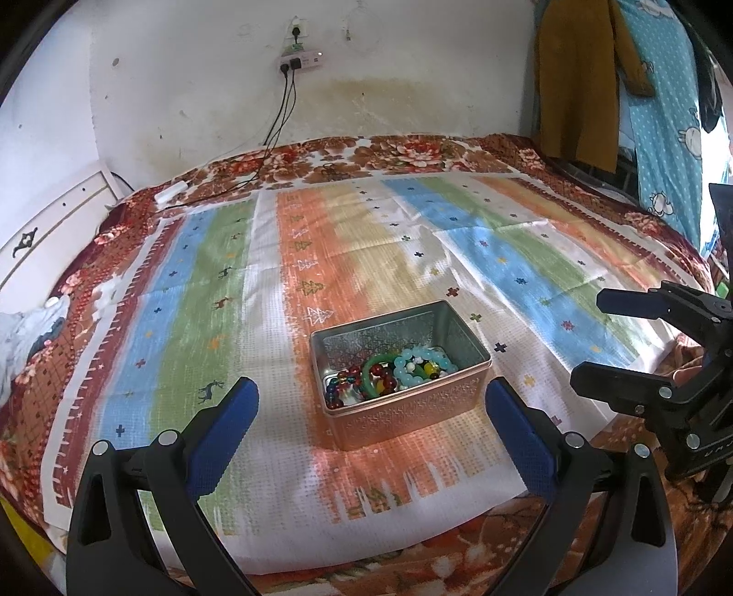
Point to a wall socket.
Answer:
[305, 58]

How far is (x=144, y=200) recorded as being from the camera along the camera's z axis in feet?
2.522

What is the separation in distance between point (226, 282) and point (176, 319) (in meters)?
0.107

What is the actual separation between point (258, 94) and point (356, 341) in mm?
1085

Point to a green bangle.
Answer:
(371,389)

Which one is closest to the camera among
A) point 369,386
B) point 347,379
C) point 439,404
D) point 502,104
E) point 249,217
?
point 439,404

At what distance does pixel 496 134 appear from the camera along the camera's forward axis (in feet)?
3.620

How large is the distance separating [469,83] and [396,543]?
1.494 m

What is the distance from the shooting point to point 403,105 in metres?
0.983

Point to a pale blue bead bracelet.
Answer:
(424,365)

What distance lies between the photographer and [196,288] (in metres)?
0.417

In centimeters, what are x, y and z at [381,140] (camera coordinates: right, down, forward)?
(4.2, -65.2, 100.3)

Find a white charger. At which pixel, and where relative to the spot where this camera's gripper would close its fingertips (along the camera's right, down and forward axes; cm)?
(171, 191), offset (-77.0, -46.0, 68.7)

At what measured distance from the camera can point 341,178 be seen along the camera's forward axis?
841 mm

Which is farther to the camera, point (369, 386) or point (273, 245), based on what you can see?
point (273, 245)

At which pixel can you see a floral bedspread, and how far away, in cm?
(390, 154), 97.2 cm

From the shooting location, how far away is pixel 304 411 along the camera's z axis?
25.6 cm

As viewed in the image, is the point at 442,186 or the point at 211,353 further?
the point at 442,186

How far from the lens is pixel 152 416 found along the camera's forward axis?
0.753 feet

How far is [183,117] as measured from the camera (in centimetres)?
75.9

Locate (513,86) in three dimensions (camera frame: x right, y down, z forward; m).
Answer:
(0.717, -1.089, 0.967)

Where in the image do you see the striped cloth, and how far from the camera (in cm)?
(412, 229), 54.1 cm

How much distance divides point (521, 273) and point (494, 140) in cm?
97.3
